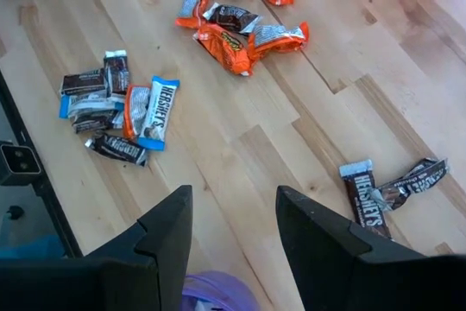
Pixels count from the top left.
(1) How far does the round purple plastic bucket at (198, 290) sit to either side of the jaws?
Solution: left 2.4 cm
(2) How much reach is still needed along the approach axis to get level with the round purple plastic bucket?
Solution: 7.6 cm
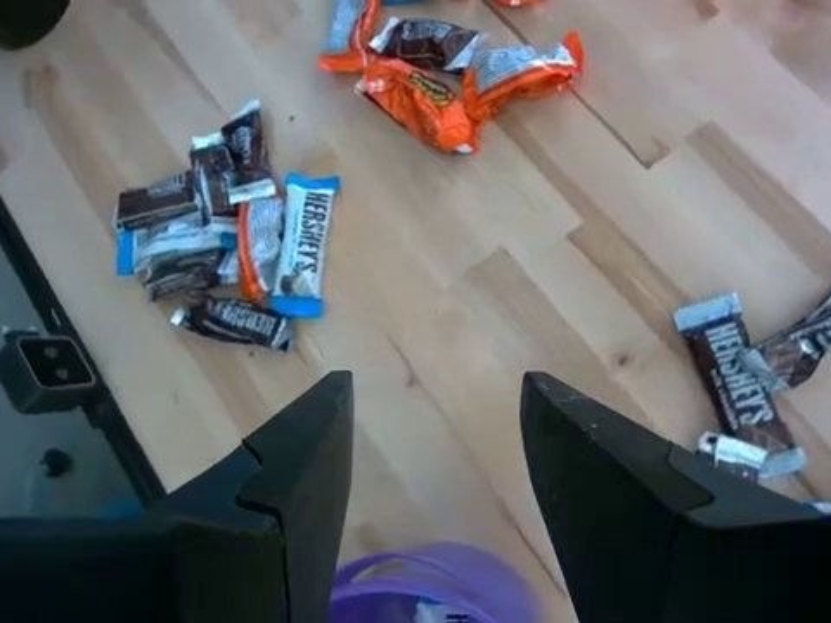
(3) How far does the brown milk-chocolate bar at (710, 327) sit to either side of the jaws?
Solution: right 15.0 cm
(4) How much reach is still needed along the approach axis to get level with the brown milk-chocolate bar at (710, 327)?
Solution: 17.1 cm
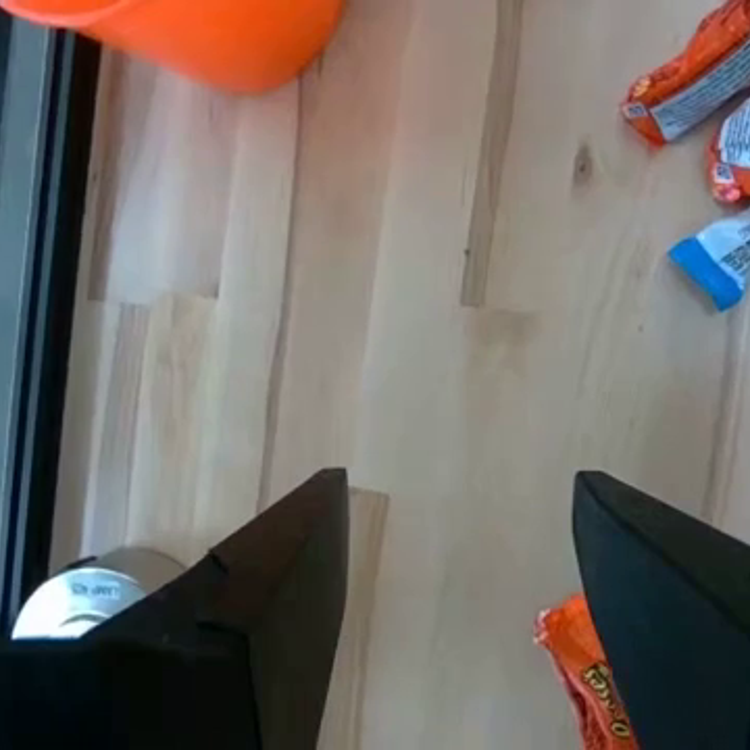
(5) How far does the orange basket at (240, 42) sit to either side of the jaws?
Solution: left 8.1 cm
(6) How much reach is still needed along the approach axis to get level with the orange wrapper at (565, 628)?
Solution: 14.2 cm
